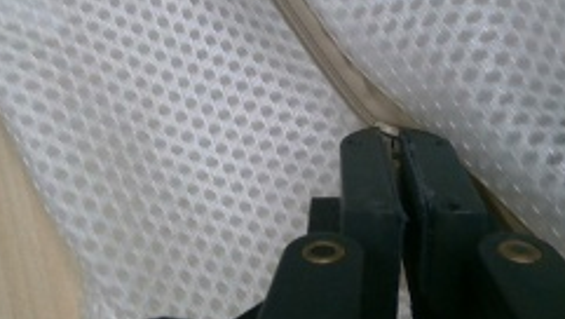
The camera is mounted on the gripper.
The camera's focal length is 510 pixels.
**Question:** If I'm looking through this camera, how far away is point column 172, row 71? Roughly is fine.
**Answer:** 13 cm

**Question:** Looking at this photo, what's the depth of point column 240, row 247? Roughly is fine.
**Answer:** 12 cm

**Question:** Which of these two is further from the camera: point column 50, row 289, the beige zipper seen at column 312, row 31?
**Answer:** point column 50, row 289

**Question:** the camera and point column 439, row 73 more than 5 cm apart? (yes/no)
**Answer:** yes

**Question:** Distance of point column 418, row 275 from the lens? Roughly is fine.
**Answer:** 8 cm

